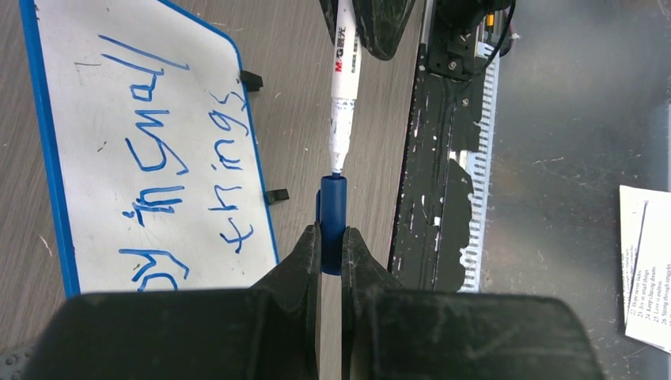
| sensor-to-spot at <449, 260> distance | 451 mm |
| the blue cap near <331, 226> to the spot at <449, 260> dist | 358 mm |
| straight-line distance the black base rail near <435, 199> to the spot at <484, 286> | 135 mm |
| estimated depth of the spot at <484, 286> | 458 mm |
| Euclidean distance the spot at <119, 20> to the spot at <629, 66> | 746 mm |
